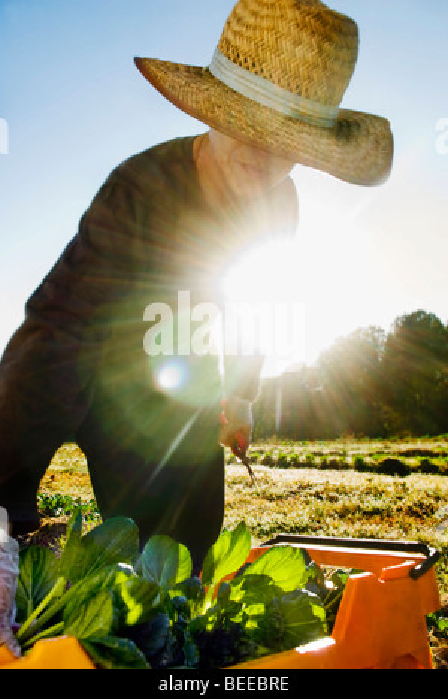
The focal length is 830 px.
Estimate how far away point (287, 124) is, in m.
1.12
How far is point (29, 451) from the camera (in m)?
0.99
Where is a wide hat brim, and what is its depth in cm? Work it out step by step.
Location: (274, 127)
Edges: (136, 64), (390, 166)
Span in the image = √((390 - 136)² + (166 - 64)²) = 274 px
Real span ≈ 37.9 cm
Depth = focal length × real span / span in the image = 830 × 37.9 / 274 = 114.8 cm
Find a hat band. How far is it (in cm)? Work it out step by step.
Location: (271, 93)
Edges: (211, 64), (333, 123)
Span in the image = √((333 - 211)² + (123 - 64)²) = 136 px
Real span ≈ 18.6 cm
Depth = focal length × real span / span in the image = 830 × 18.6 / 136 = 113.5 cm
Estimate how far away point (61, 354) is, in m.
1.03
